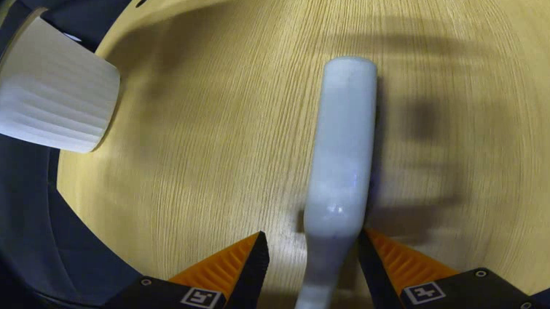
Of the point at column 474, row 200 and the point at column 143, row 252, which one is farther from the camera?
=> The point at column 143, row 252.
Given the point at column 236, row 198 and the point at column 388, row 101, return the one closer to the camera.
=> The point at column 388, row 101.
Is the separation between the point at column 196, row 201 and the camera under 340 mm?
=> Yep.
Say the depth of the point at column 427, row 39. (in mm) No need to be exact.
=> ~148 mm.
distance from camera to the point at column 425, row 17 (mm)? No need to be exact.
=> ~149 mm.
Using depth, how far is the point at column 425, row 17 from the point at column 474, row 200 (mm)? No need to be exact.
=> ~193 mm.
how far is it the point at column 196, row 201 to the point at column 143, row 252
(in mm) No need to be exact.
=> ~126 mm.
